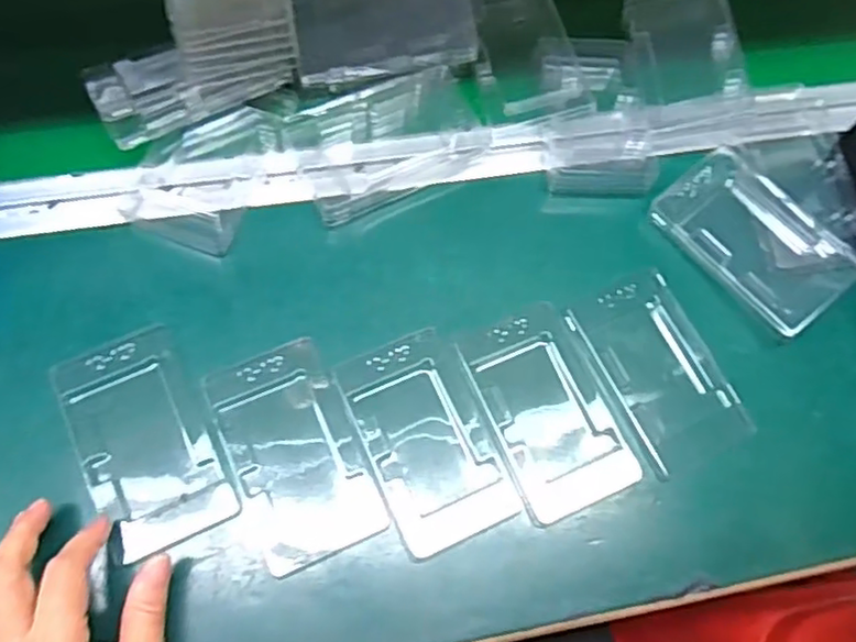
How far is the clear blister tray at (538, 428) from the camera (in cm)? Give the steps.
Opposite edges: (508, 318), (594, 503)
True size ≈ 13.0 cm
Size in the image = √((594 - 508)² + (503 - 318)²) = 204 px
Focal length ≈ 720 px
Distance = focal length · true size / size in the image = 720 · 13.0 / 204 = 45.9 cm
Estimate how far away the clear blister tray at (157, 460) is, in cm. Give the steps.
Opposite edges: (102, 345), (181, 541)
True size ≈ 12.5 cm
Size in the image = √((181 - 102)² + (541 - 345)²) = 211 px
Distance = focal length · true size / size in the image = 720 · 12.5 / 211 = 42.7 cm
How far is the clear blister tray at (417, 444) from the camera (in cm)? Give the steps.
Opposite edges: (380, 346), (470, 538)
True size ≈ 13.1 cm
Size in the image = √((470 - 380)² + (538 - 346)²) = 212 px
Distance = focal length · true size / size in the image = 720 · 13.1 / 212 = 44.5 cm
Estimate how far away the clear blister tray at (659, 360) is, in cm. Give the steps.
Opposite edges: (607, 287), (711, 455)
True size ≈ 13.0 cm
Size in the image = √((711 - 607)² + (455 - 287)²) = 198 px
Distance = focal length · true size / size in the image = 720 · 13.0 / 198 = 47.3 cm
